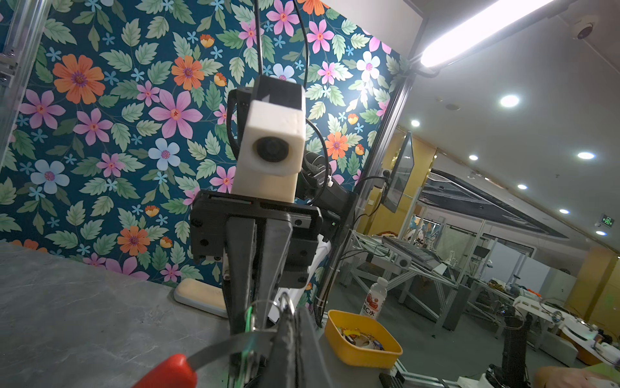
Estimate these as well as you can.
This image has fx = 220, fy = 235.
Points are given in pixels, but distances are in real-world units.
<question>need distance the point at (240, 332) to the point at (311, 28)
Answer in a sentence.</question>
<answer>Taking depth into account, the point at (240, 332) and the point at (311, 28) are 79.3 centimetres apart.</answer>
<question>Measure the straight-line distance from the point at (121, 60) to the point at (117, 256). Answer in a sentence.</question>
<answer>Going straight from the point at (121, 60) to the point at (117, 256) covers 53.3 centimetres.</answer>
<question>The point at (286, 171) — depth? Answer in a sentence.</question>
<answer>Seen from the camera, the point at (286, 171) lies at a depth of 13.9 centimetres.</answer>
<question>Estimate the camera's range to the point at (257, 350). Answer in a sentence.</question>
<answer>Relative to the camera, the point at (257, 350) sits at a depth of 10.5 centimetres.</answer>
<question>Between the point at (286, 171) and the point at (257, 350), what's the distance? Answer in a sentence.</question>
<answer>Between the point at (286, 171) and the point at (257, 350), the distance is 9.2 centimetres.</answer>
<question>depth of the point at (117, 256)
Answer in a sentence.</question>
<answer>The z-distance from the camera to the point at (117, 256) is 66.7 centimetres.</answer>
